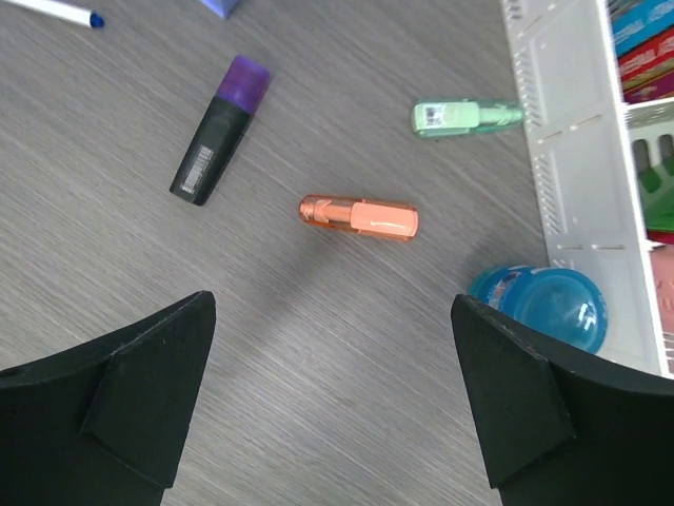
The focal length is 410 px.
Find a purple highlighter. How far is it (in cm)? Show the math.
Location: (228, 116)
Edge pixels: (186, 200), (255, 62)
Span in the image = √((255 − 186)² + (200 − 62)²) = 154 px
Actual span ≈ 10.4 cm
Depth = focal length × actual span / span in the image = 410 × 10.4 / 154 = 27.7 cm
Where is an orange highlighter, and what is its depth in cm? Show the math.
Location: (390, 220)
Edge pixels: (299, 207), (417, 224)
Span in the image = √((417 − 299)² + (224 − 207)²) = 119 px
Actual span ≈ 8.4 cm
Depth = focal length × actual span / span in the image = 410 × 8.4 / 119 = 28.9 cm
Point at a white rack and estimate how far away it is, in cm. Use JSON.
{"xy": [560, 39], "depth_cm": 26.4}
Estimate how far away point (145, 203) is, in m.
0.286
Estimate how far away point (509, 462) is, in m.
0.098
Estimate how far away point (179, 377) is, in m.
0.117
